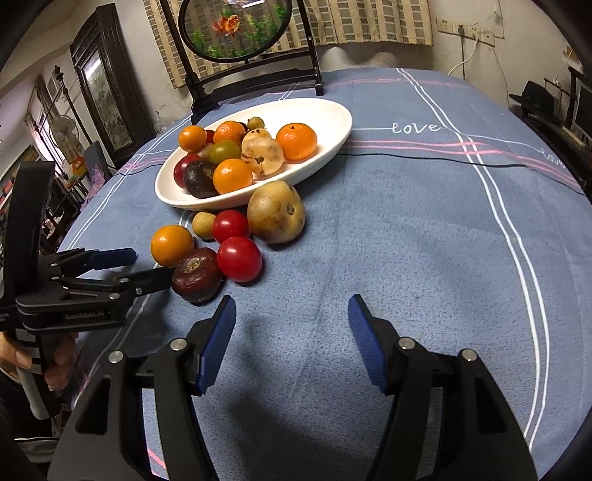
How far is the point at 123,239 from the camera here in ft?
0.781

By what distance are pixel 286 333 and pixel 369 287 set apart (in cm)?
5.6

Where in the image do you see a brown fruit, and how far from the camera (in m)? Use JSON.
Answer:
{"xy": [276, 212], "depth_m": 0.147}

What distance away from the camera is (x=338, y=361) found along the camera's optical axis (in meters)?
0.107

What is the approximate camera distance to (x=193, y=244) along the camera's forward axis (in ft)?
0.590

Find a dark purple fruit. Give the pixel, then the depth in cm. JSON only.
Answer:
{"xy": [196, 274], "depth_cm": 14.4}

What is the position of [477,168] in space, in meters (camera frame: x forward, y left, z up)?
(0.168, -0.189, 0.074)

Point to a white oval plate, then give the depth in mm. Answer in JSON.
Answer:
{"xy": [333, 122], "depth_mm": 253}

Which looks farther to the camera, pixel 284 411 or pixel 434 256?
pixel 434 256

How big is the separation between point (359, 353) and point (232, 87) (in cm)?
64.8

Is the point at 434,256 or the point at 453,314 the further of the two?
the point at 434,256

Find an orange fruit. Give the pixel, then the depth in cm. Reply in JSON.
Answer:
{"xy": [172, 245], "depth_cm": 16.2}

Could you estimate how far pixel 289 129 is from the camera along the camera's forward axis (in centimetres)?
21.4

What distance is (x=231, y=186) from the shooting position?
193 mm

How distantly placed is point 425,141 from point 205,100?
1.929 feet

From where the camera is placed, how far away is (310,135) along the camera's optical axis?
21.5 centimetres

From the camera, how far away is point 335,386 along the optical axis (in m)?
0.099

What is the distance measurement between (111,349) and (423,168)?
0.334m

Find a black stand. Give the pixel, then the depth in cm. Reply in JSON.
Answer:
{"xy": [259, 84], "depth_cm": 48.5}

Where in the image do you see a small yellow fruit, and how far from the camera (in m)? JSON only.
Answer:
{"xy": [202, 224], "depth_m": 0.182}

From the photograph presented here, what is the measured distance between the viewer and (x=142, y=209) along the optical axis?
0.270 m

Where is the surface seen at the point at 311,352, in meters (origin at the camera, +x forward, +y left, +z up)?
(0.114, -0.010, -0.061)

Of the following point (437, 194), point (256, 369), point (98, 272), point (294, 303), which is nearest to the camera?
point (256, 369)
